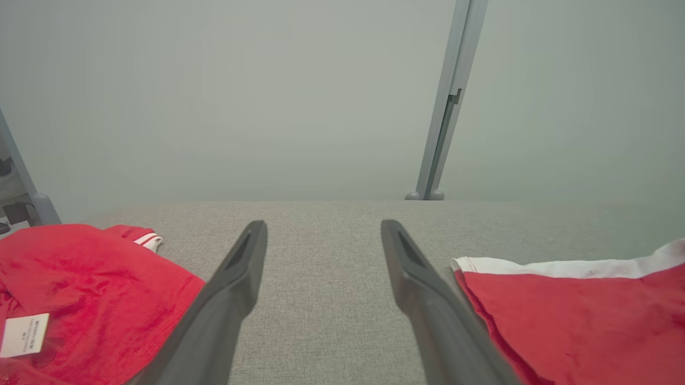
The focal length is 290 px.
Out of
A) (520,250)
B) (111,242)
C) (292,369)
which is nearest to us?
(292,369)

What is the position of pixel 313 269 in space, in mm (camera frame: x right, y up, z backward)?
(-30, -80, -294)

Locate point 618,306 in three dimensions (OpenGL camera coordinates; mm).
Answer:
(242, -99, -244)

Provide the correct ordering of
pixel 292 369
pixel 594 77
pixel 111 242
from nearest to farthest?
1. pixel 292 369
2. pixel 111 242
3. pixel 594 77

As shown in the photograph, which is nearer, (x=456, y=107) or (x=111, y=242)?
(x=111, y=242)

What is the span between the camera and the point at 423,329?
0.070 metres

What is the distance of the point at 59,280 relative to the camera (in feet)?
0.689

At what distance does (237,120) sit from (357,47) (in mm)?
303

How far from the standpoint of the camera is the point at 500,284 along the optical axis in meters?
0.273

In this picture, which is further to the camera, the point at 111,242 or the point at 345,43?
the point at 345,43

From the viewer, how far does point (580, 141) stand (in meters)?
0.779

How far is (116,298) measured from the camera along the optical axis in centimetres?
21.3

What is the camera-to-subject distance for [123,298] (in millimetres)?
214

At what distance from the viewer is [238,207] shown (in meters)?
0.415

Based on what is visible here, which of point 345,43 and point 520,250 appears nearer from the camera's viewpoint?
point 520,250

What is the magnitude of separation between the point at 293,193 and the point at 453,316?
2.265ft

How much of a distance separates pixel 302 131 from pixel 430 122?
1.006 feet

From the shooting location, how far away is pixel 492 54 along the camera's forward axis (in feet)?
2.181

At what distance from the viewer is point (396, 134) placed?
0.708 m

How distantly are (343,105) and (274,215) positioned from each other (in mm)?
364

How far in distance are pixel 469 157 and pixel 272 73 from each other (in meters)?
0.531

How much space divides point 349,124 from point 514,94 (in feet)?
1.326

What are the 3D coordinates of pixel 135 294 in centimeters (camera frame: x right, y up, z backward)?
(-16.8, -8.3, -21.9)
